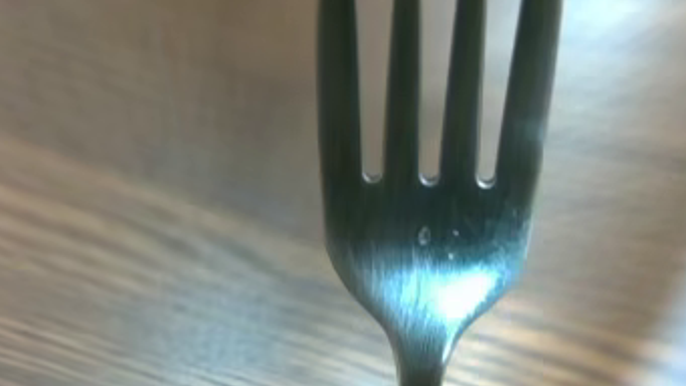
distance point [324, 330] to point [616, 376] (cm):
8.8
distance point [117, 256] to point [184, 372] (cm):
4.1
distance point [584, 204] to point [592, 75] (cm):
3.4
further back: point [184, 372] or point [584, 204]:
point [184, 372]
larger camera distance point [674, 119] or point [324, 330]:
point [324, 330]
